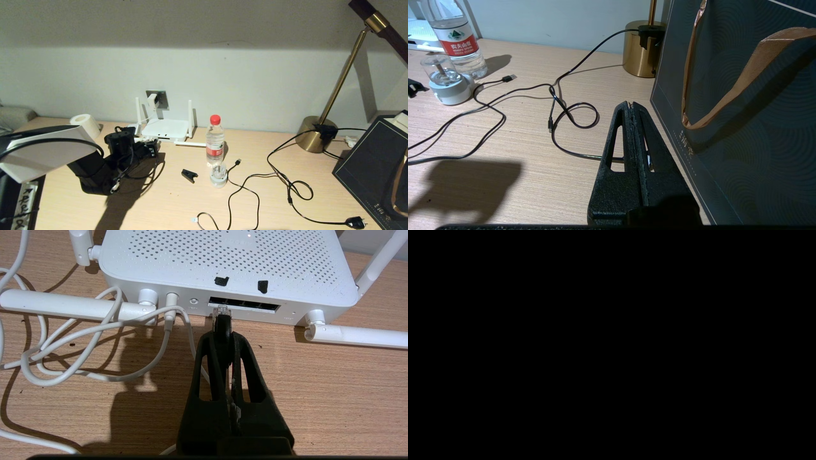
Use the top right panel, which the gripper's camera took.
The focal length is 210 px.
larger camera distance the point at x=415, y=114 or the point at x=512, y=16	the point at x=512, y=16
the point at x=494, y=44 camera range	23.7 inches
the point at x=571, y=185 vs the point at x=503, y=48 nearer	the point at x=571, y=185
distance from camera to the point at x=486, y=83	18.0 inches
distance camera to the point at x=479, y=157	12.5 inches
